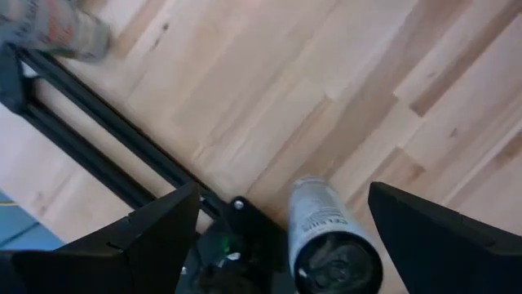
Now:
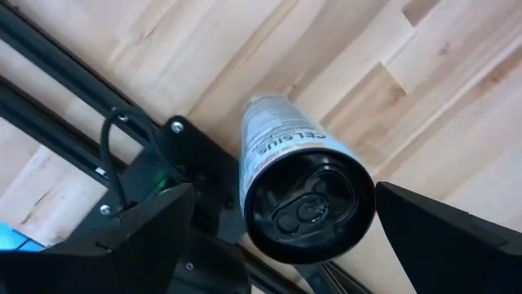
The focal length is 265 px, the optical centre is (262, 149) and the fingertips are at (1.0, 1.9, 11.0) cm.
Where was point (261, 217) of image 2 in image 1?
[302, 276]
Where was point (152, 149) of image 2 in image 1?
[221, 222]
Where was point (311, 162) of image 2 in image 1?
[337, 240]
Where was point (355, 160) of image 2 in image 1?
[367, 241]
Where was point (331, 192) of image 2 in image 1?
[351, 261]
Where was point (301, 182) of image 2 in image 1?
[331, 252]
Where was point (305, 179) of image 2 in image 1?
[333, 250]
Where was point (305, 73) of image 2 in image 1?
[335, 159]
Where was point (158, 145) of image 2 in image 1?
[225, 219]
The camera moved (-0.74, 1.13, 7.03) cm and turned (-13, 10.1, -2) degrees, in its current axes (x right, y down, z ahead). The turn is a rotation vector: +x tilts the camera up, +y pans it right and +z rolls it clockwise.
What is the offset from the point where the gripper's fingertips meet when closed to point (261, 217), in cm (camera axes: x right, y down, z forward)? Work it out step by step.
In image 1: (302, 276)
Lens distortion: small
Corrected for the turn = (302, 276) rotated by (13, -10.1, 2) degrees = (250, 208)
Parallax in x = 250 - 261 = -11 px
Pixels from centre = 250 - 262 = -12 px
Depth = (focal length × move right - pixels from centre × move ahead) / parallax = (265 × (-0.74) - (-12) × 7.03) / (-11) = (-196.1 - (-84.36)) / (-11) = -111.74 / (-11) = 10.2 cm
Right of the camera = (x - centre x) × depth / focal length = (261 - 262) × 10.2 / 265 = 0.0 cm
Down from the camera = (y - centre y) × depth / focal length = (217 - 149) × 10.2 / 265 = 2.6 cm
Offset = (right, down, depth) - fingertips = (0.0, 2.6, 10.2) - (1.0, 1.9, 11.0) = (-1.0, 0.7, -0.8) cm
Would the fingertips close on that exact spot? yes
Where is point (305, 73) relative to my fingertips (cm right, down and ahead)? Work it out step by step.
In image 1: (335, 159)
Lens distortion: small
Corrected for the turn = (335, 159) rotated by (13, -10.1, 2) degrees = (288, 100)
Parallax in y = 100 - 73 = 27 px
Pixels from centre = 100 - 149 = -49 px
Depth = (focal length × move down - pixels from centre × move ahead) / parallax = (265 × 1.13 - (-49) × 7.03) / 27 = (299.45 - (-344.47)) / 27 = 643.92 / 27 = 23.8 cm
Right of the camera = (x - centre x) × depth / focal length = (305 - 262) × 23.8 / 265 = 3.9 cm
Down from the camera = (y - centre y) × depth / focal length = (73 - 149) × 23.8 / 265 = -6.8 cm
Offset = (right, down, depth) - fingertips = (3.9, -6.8, 23.8) - (1.0, 1.9, 11.0) = (2.9, -8.7, 12.8) cm
Would the fingertips close on that exact spot? no
